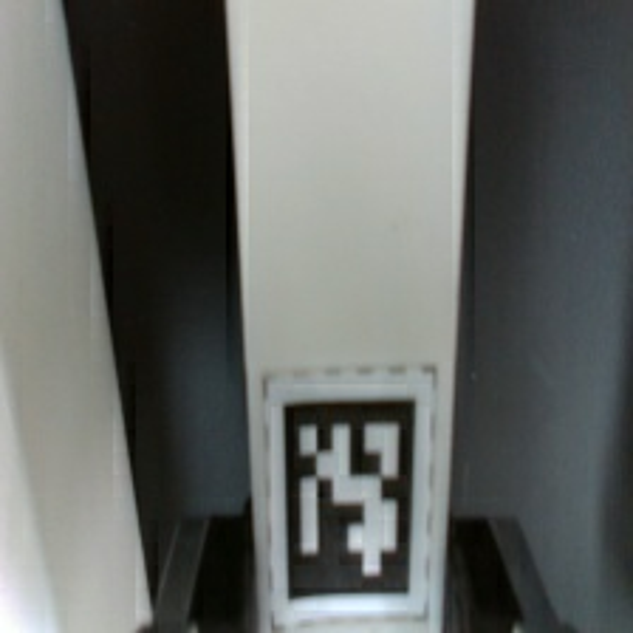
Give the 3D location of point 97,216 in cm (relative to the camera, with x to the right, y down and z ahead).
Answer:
(-4.6, -1.1, 9.2)

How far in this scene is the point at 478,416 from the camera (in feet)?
0.33

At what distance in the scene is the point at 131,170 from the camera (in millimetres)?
90

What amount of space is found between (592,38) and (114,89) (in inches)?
3.62

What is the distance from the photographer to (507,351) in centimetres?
9.8

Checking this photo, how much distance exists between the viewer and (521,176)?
0.296ft

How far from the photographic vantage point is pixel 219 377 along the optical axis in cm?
9.9

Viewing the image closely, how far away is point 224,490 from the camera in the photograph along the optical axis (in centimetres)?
10.4

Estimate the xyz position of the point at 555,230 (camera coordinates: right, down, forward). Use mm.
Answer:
(48, -9, 93)

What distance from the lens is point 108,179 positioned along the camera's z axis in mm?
90

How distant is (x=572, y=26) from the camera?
0.09 meters

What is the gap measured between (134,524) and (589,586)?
0.11m

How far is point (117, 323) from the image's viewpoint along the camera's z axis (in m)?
0.10

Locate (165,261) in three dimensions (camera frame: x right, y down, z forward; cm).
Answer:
(-3.3, -0.6, 9.4)

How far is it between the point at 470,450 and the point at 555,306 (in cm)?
2.5

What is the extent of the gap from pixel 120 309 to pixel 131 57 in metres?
0.03

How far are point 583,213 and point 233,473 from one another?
82mm

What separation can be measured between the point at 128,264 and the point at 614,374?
0.11 metres
